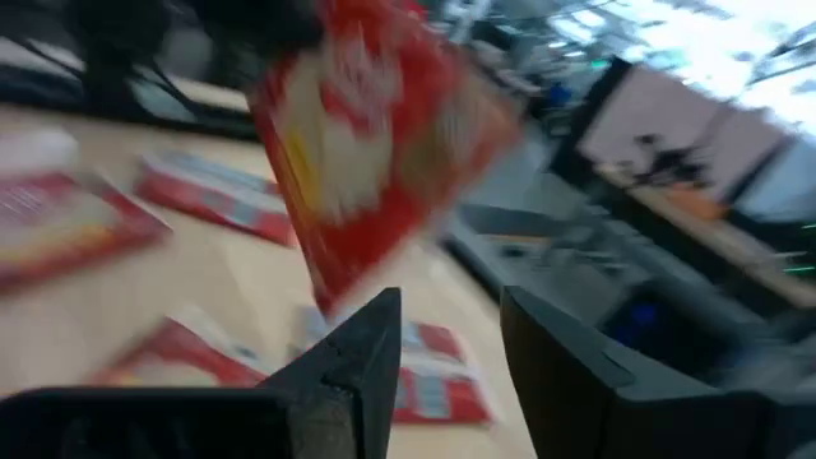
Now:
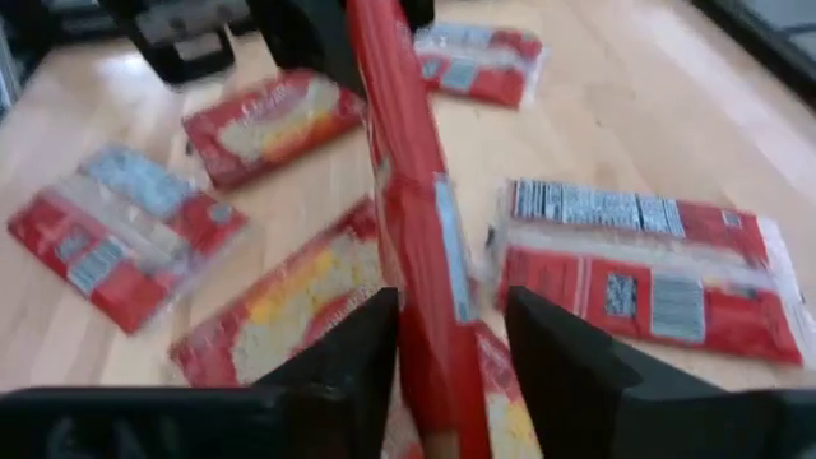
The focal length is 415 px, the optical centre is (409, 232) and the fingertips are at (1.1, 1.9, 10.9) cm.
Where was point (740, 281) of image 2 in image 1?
[457, 373]
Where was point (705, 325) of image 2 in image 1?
[449, 404]
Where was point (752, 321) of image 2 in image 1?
[469, 398]
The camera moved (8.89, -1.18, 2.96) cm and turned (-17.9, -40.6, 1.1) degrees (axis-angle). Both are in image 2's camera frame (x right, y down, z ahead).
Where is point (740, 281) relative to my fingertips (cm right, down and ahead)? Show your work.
In image 1: (457, 373)
Lens distortion: small
Corrected for the turn = (457, 373) rotated by (17.9, 40.6, -1.1) degrees = (842, 258)
Parallax in x = 842 - 740 = 102 px
Pixels from centre = 842 - 409 = 433 px
Depth = (focal length · move right - pixels from centre · move ahead) / parallax = (415 · 8.89 - 433 · 2.96) / 102 = (3689.35 - 1281.68) / 102 = 2407.67 / 102 = 23.6 cm
Right of the camera ≈ 19.0 cm
Down from the camera ≈ 2.8 cm
From the fingertips = (right, down, depth) - fingertips = (19.0, 2.8, 23.6) - (1.1, 1.9, 10.9) = (17.9, 0.9, 12.7) cm
Between the fingers? no
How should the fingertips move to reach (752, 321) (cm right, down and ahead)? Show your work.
In image 1: (469, 398)
Lens distortion: small
Corrected for the turn = (469, 398) rotated by (17.9, 40.6, -1.1) degrees = (860, 292)
Parallax in x = 860 - 752 = 108 px
Pixels from centre = 860 - 409 = 451 px
Depth = (focal length · move right - pixels from centre · move ahead) / parallax = (415 · 8.89 - 451 · 2.96) / 108 = (3689.35 - 1334.96) / 108 = 2354.39 / 108 = 21.8 cm
Right of the camera ≈ 18.2 cm
Down from the camera ≈ 4.8 cm
From the fingertips = (right, down, depth) - fingertips = (18.2, 4.8, 21.8) - (1.1, 1.9, 10.9) = (17.1, 2.9, 10.9) cm
Between the fingers? no
